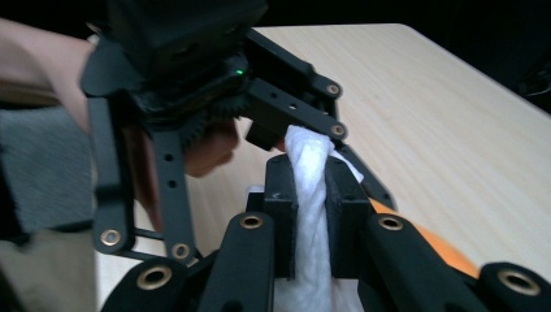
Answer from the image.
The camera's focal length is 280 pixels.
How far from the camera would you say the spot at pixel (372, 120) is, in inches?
13.7 inches
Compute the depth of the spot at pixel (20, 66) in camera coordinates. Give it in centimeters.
16.4 centimeters
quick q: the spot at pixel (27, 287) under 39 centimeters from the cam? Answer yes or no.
yes
